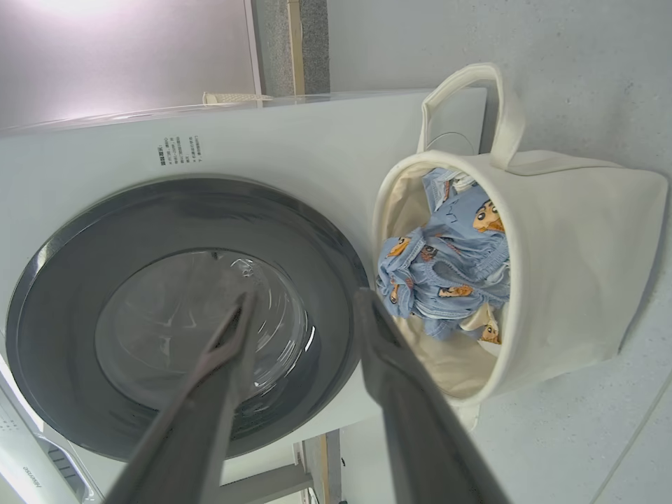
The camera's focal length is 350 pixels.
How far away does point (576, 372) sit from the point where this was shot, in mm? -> ~506 mm
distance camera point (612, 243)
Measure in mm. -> ~343 mm
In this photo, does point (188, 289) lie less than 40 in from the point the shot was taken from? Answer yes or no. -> yes
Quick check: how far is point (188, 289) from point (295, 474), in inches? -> ~75.1 in
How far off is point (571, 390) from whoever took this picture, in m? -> ~0.520 m
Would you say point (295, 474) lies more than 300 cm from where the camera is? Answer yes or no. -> no
